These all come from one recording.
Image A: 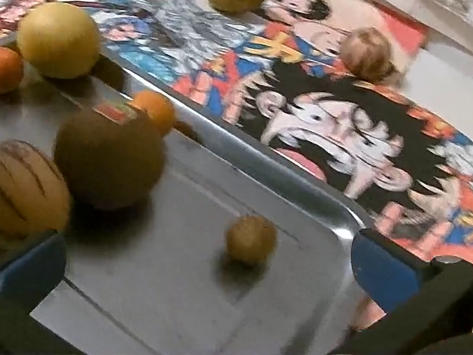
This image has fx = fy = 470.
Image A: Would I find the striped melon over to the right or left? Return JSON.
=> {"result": "left"}
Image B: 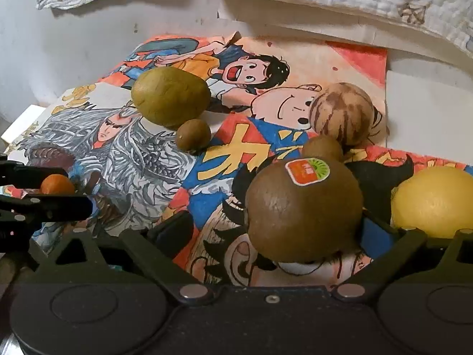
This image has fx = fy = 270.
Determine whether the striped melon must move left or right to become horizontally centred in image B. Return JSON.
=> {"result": "left"}
